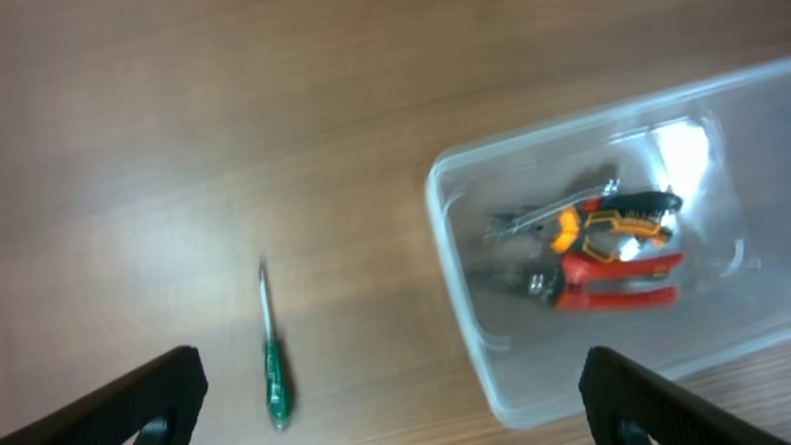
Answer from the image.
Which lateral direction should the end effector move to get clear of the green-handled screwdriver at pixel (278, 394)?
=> right
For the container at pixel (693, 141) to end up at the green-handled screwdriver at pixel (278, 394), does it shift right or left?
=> left
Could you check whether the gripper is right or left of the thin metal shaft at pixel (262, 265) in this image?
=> right
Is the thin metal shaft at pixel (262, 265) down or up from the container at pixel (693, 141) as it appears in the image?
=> down
